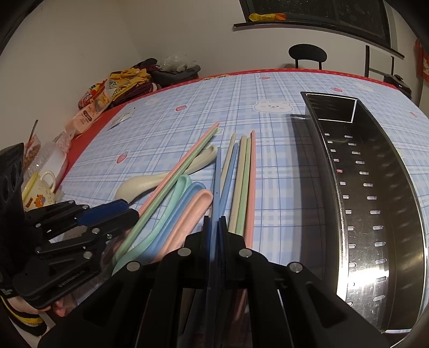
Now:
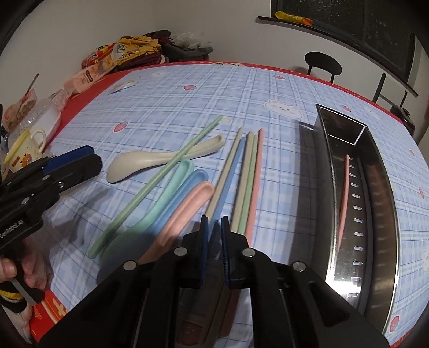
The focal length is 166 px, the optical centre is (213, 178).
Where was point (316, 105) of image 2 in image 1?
[301, 92]
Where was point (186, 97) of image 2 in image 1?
[178, 118]
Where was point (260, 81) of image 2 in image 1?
[247, 86]
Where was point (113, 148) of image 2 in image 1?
[117, 178]
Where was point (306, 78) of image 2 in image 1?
[291, 71]
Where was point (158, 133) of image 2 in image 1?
[156, 156]
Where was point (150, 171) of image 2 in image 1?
[151, 193]
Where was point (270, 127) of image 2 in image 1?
[262, 127]
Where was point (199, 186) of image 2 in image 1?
[197, 195]
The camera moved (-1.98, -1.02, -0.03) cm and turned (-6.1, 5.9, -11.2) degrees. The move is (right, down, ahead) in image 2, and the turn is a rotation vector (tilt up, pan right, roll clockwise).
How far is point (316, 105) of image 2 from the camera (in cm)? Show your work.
Match in image 1: (301, 92)
Lens distortion: too large to triangulate
Depth by eye ~ 18.0 cm
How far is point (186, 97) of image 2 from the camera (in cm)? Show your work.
Match in image 1: (178, 118)
Lens distortion: too large to triangulate
Depth by eye ~ 27.4 cm
